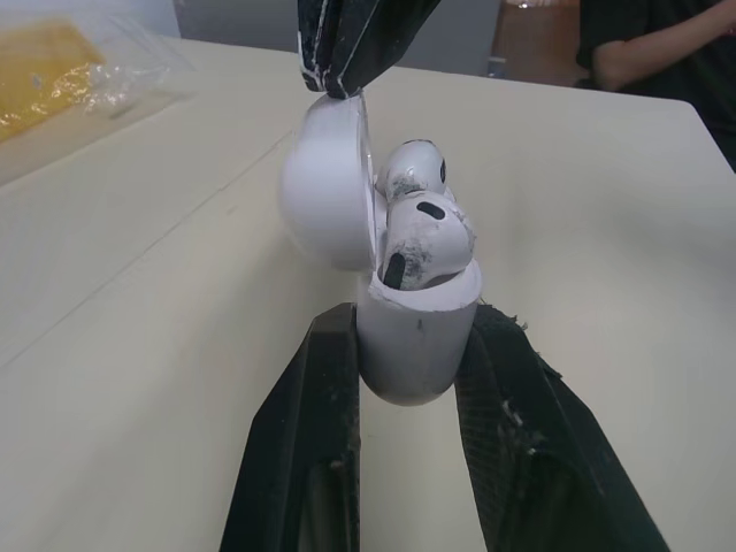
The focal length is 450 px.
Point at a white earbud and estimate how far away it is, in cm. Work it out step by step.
Location: (430, 242)
Edges: (425, 286), (435, 192)
Apparent size = √((435 - 425)² + (286 - 192)²) = 95 px
Physical size ≈ 1.5 cm
Distance = focal length × physical size / apparent size = 450 × 1.5 / 95 = 7.1 cm
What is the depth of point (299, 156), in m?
0.070
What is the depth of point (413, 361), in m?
0.074
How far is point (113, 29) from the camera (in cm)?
47.0
